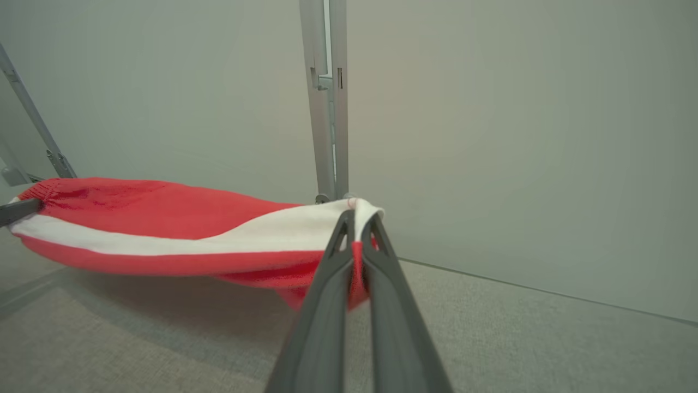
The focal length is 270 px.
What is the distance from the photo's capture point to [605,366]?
215mm

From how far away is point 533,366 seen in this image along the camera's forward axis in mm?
214

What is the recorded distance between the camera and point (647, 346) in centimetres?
22.8

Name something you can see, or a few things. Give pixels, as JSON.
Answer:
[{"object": "metal post", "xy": [324, 97]}]

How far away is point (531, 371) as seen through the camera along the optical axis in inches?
8.29
